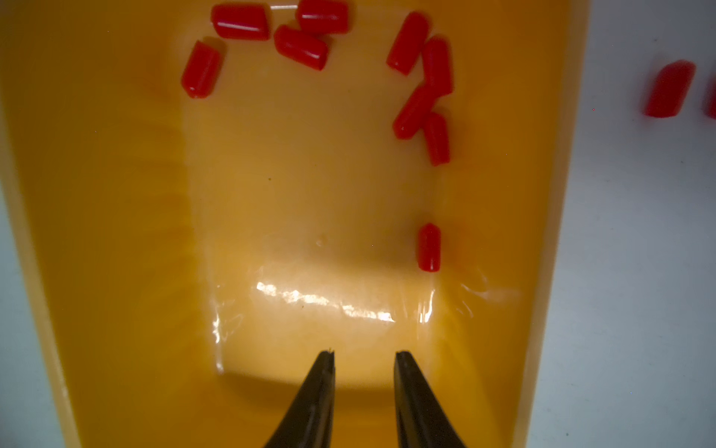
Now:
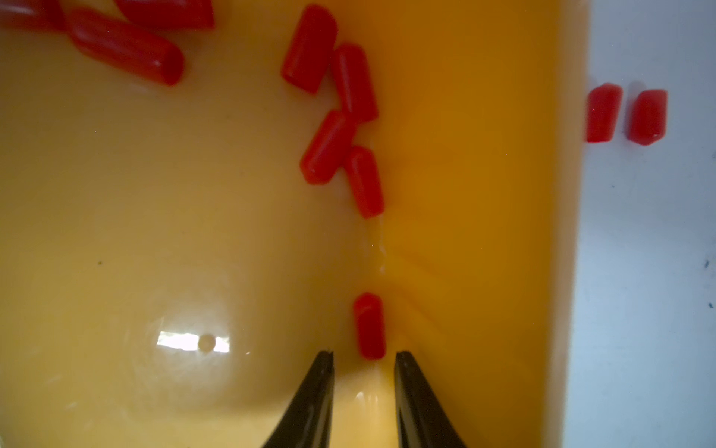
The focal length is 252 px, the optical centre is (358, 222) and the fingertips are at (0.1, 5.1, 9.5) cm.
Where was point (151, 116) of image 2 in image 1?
[308, 90]
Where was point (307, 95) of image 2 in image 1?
[402, 76]
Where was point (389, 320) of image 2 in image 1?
[443, 244]
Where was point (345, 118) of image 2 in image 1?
[428, 92]
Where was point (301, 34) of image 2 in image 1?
[405, 34]
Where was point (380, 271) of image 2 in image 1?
[441, 207]
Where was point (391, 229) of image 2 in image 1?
[453, 175]
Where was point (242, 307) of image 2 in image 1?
[346, 220]
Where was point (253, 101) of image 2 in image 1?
[368, 81]
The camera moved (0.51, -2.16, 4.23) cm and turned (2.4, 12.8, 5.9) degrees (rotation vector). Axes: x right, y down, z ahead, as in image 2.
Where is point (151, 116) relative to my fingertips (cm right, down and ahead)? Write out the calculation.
In image 1: (308, 90)
Lens distortion: small
Without the rotation = (308, 90) rotated by (-2.4, -12.8, -5.9) degrees = (234, 103)
Shift in x = 234 - 151 = 83 px
Pixels from centre = 234 - 358 = -124 px
Depth = (focal length · move right - pixels from centre · move ahead) / shift = (252 · 0.51 - (-124) · 4.23) / 83 = (128.52 - (-524.52)) / 83 = 653.04 / 83 = 7.9 cm
Right of the camera ≈ -6.5 cm
Down from the camera ≈ -3.1 cm
From the fingertips = (right, down, depth) - fingertips = (-6.5, -3.1, 7.9) - (0.1, 5.1, 9.5) = (-6.6, -8.2, -1.6) cm
If I closed now, would that point be between the fingertips? no
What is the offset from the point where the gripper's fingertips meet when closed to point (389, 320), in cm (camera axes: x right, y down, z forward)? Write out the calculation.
In image 1: (443, 244)
Lens distortion: small
Without the rotation = (443, 244) rotated by (-2.4, -12.8, -5.9) degrees = (386, 248)
Shift in y = 248 - 320 = -72 px
Pixels from centre = 248 - 222 = 26 px
Depth = (focal length · move down - pixels from centre · move ahead) / shift = (252 · (-2.16) - 26 · 4.23) / (-72) = (-544.32 - 109.98) / (-72) = -654.3 / (-72) = 9.1 cm
Right of the camera ≈ 1.1 cm
Down from the camera ≈ 3.3 cm
From the fingertips = (right, down, depth) - fingertips = (1.1, 3.3, 9.1) - (0.1, 5.1, 9.5) = (1.0, -1.8, -0.4) cm
If I closed now, would that point be between the fingertips? maybe
